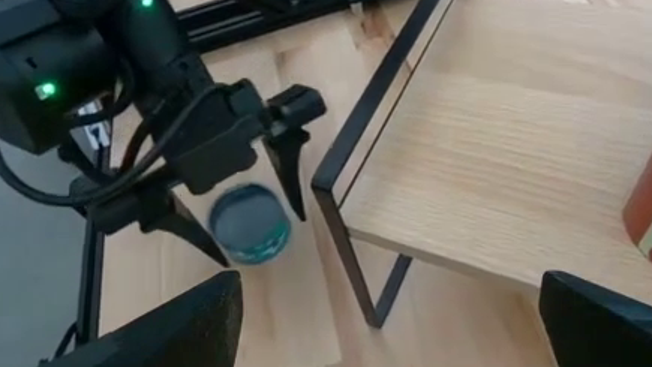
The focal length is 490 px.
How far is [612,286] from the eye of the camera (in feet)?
0.644

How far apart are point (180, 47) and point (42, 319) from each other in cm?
138.9

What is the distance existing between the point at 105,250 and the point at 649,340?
0.465 m

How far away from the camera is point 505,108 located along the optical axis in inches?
10.43

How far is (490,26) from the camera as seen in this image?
0.305 meters

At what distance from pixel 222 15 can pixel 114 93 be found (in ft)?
1.074

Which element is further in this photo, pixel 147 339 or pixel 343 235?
pixel 343 235

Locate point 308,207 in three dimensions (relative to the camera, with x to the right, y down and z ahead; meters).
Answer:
(-0.015, 0.022, 0.437)

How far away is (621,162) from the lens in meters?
0.229

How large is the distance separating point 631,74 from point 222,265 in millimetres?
329

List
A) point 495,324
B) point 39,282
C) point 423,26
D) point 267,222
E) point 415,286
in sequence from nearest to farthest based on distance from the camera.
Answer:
point 423,26
point 495,324
point 415,286
point 267,222
point 39,282

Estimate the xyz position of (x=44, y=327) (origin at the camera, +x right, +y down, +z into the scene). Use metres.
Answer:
(-0.798, 0.410, 1.397)

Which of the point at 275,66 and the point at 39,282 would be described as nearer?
the point at 275,66

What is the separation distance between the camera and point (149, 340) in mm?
71

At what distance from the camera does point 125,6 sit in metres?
0.298

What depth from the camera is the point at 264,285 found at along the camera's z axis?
399mm

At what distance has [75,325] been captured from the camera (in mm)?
415

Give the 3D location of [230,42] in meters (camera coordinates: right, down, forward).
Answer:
(-0.115, -0.170, 0.603)

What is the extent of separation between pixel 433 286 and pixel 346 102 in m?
0.221

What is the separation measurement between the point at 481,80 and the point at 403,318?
0.596 ft

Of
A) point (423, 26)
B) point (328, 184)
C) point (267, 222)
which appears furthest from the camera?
point (267, 222)

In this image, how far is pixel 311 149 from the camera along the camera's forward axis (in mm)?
475

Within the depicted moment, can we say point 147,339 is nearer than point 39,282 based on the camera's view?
Yes
